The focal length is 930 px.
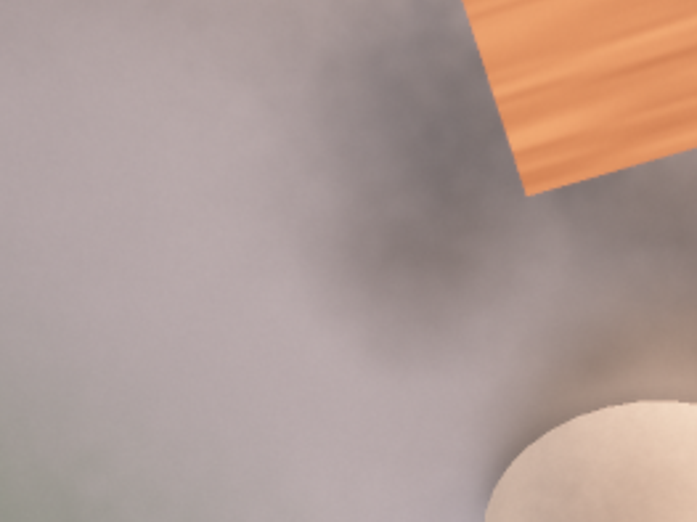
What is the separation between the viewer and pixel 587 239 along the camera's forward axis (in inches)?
4.55

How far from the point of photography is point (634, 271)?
0.381 ft

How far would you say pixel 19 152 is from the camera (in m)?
0.13

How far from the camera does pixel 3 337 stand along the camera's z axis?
139 millimetres

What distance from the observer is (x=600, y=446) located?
11.8 centimetres

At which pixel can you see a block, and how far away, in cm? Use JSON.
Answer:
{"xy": [610, 22], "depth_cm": 8.2}
